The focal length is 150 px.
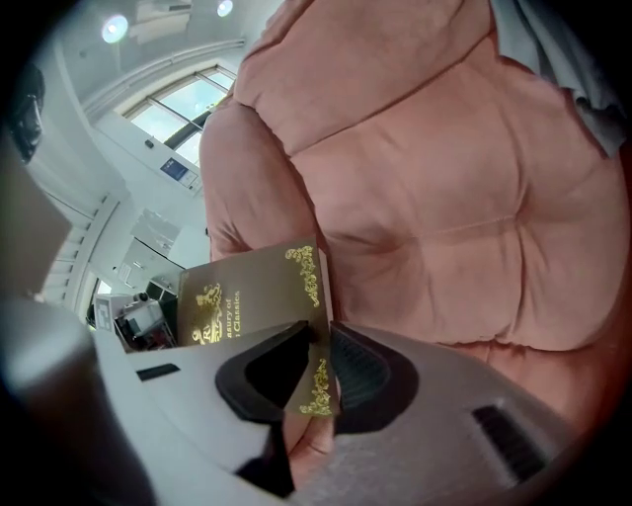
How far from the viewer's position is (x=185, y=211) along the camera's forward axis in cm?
193.0

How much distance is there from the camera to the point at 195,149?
2.274 metres
